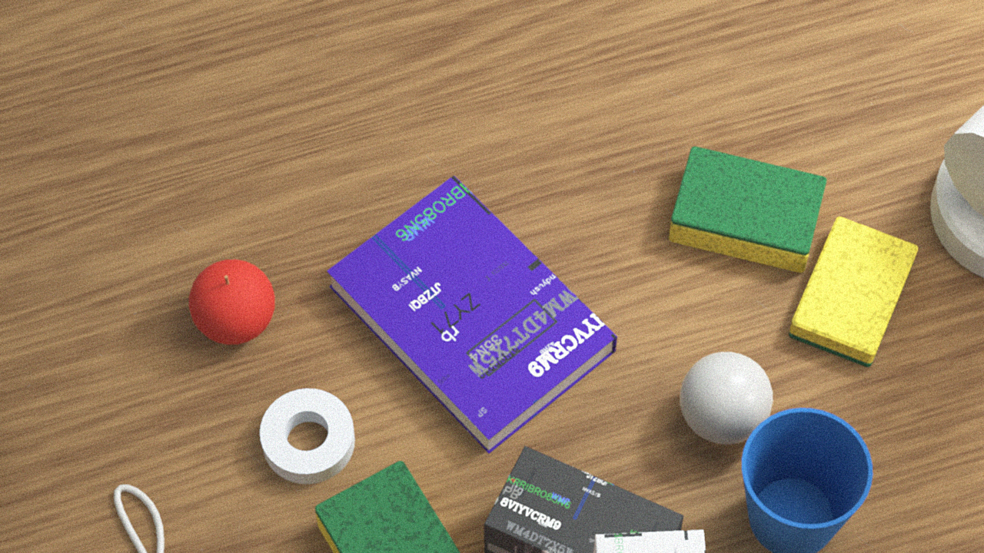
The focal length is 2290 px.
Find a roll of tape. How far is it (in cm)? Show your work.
Location: (300, 412)
Endpoints: (300, 389), (314, 483)
Span in pixels = sqrt((314 - 300)**2 + (483 - 389)**2) = 95 px
Actual span ~ 7.1 cm
Distance from the camera = focal length * actual span / span in pixels = 2290 * 7.1 / 95 = 171.1 cm
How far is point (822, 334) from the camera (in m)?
1.68
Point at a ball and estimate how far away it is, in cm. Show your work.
Location: (726, 397)
Endpoints: (693, 430), (756, 363)
Span in pixels = sqrt((756 - 693)**2 + (430 - 363)**2) = 92 px
Actual span ~ 6.6 cm
Distance from the camera = focal length * actual span / span in pixels = 2290 * 6.6 / 92 = 164.3 cm
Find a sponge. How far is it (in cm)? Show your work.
Location: (747, 209)
Endpoints: (679, 192), (815, 225)
Span in pixels = sqrt((815 - 679)**2 + (225 - 192)**2) = 140 px
Actual span ~ 10.5 cm
Distance from the camera = focal length * actual span / span in pixels = 2290 * 10.5 / 140 = 171.8 cm
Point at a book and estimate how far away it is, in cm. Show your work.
Location: (472, 312)
Endpoints: (389, 223), (556, 398)
Span in pixels = sqrt((556 - 389)**2 + (398 - 223)**2) = 242 px
Actual span ~ 18.6 cm
Distance from the camera = focal length * actual span / span in pixels = 2290 * 18.6 / 242 = 176.0 cm
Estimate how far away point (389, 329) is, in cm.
168.5
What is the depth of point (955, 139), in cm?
164.3
